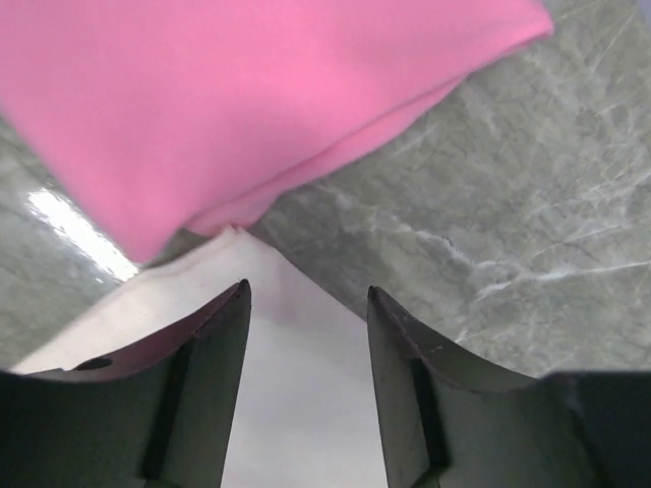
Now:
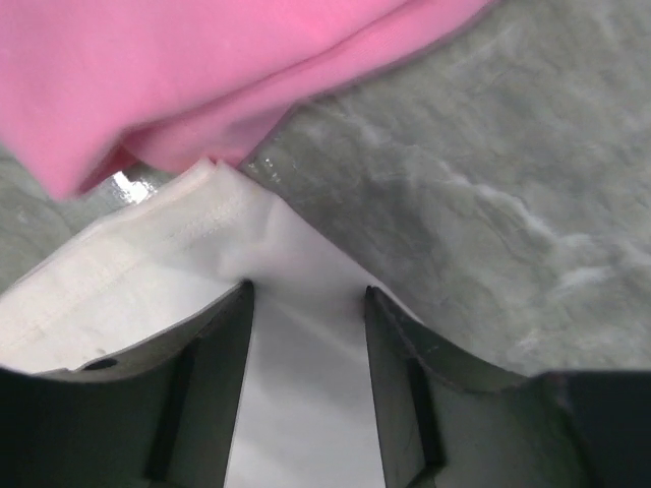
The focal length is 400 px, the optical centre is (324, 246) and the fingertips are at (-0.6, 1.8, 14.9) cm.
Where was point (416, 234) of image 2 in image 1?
[378, 267]
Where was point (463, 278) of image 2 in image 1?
[412, 297]
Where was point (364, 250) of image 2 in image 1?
[342, 282]
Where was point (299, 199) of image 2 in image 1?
[293, 248]
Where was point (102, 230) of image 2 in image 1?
[145, 279]
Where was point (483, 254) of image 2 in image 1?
[425, 279]
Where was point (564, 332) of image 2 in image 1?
[483, 331]
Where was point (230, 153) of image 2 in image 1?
[245, 220]
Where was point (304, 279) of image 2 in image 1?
[294, 308]
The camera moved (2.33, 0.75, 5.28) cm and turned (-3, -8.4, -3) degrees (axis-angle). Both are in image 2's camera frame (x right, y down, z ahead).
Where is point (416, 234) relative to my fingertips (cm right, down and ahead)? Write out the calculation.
In image 1: (378, 267)
Lens distortion: small
Without the rotation = (378, 267) rotated by (3, 8.4, 3) degrees = (439, 251)
Parallax in x = 439 − 416 = 23 px
Pixels from centre = 439 − 324 = 115 px
Depth = (focal length × move right − pixels from centre × move ahead) / parallax = (400 × 2.33 − 115 × 5.28) / 23 = (932 − 607.2) / 23 = 324.8 / 23 = 14.1 cm
Right of the camera = (x − centre x) × depth / focal length = (416 − 324) × 14.1 / 400 = 3.2 cm
Down from the camera = (y − centre y) × depth / focal length = (234 − 246) × 14.1 / 400 = -0.4 cm
From the fingertips = (right, down, depth) − fingertips = (3.2, -0.4, 14.1) − (-0.6, 1.8, 14.9) = (3.8, -2.2, -0.8) cm
Between the fingers? no
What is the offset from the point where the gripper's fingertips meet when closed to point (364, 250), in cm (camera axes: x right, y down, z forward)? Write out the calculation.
In image 1: (342, 282)
Lens distortion: small
Without the rotation = (342, 282) rotated by (3, 8.4, 3) degrees = (400, 264)
Parallax in x = 400 − 364 = 36 px
Pixels from centre = 400 − 324 = 76 px
Depth = (focal length × move right − pixels from centre × move ahead) / parallax = (400 × 2.33 − 76 × 5.28) / 36 = (932 − 401.28) / 36 = 530.72 / 36 = 14.7 cm
Right of the camera = (x − centre x) × depth / focal length = (364 − 324) × 14.7 / 400 = 1.5 cm
Down from the camera = (y − centre y) × depth / focal length = (250 − 246) × 14.7 / 400 = 0.1 cm
From the fingertips = (right, down, depth) − fingertips = (1.5, 0.1, 14.7) − (-0.6, 1.8, 14.9) = (2.1, -1.7, -0.2) cm
Between the fingers? maybe
